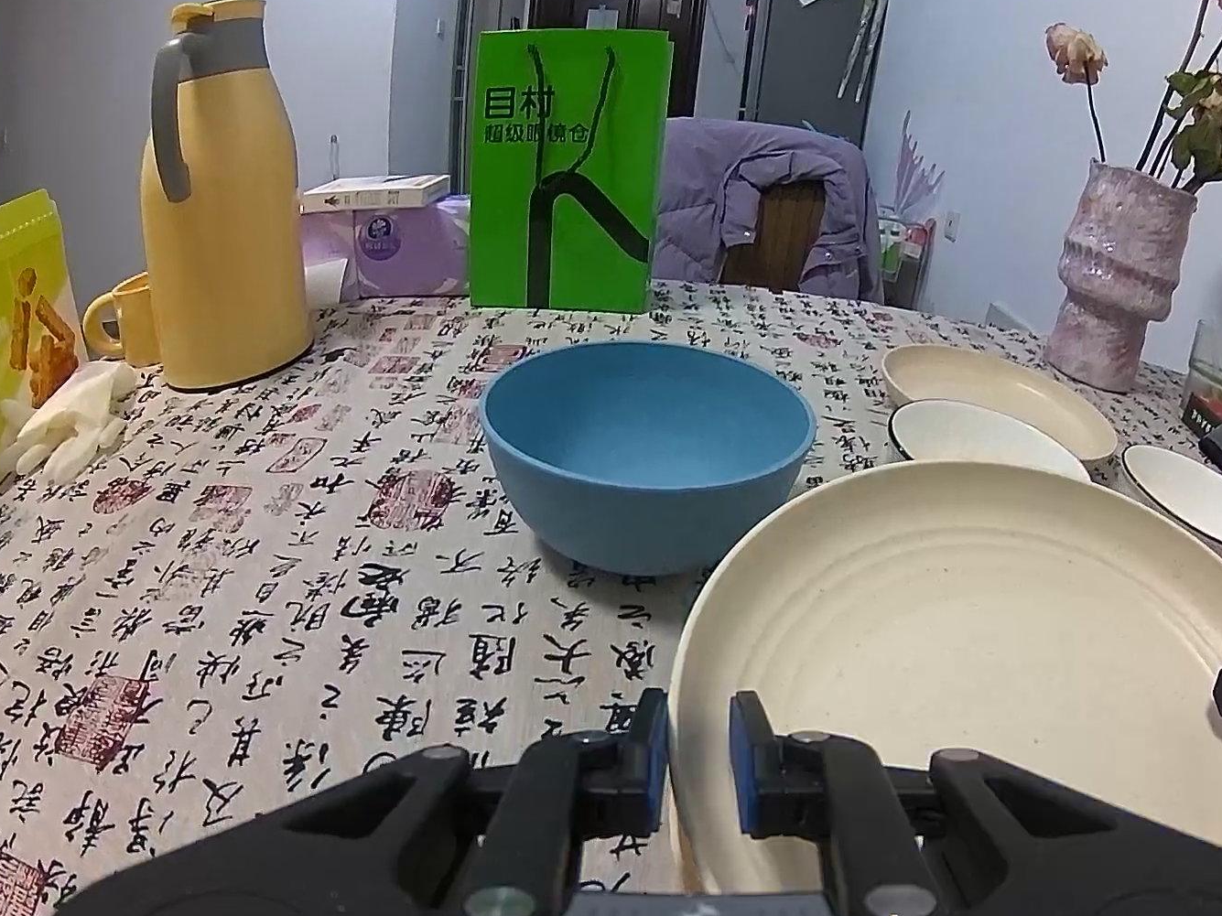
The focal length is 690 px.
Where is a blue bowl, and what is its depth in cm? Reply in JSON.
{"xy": [649, 456], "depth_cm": 36.2}
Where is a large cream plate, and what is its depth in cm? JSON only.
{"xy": [979, 641], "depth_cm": 20.1}
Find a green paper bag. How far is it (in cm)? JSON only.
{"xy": [568, 170], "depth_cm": 53.2}
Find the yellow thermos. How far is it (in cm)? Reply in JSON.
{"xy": [222, 203], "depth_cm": 36.7}
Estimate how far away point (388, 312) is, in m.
0.60
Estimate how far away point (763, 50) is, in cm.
251.2
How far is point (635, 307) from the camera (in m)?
0.63
